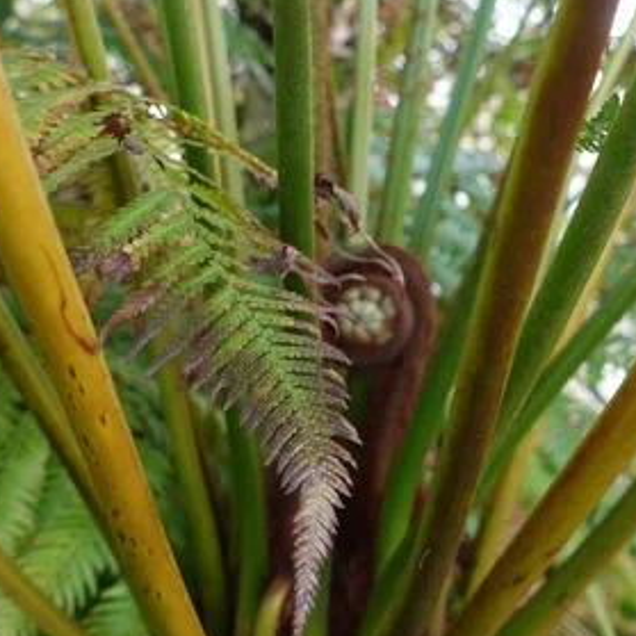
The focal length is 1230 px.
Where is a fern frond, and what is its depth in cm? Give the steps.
Location: (238, 345)
Edge pixels: (151, 194), (333, 532)
Apparent size = √((333 - 151)² + (532 - 194)²) = 384 px
Physical size ≈ 16.0 cm
Distance from the camera = focal length × physical size / apparent size = 1230 × 16.0 / 384 = 51.2 cm
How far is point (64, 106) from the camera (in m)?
0.548
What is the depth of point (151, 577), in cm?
54.1
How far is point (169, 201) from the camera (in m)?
0.539
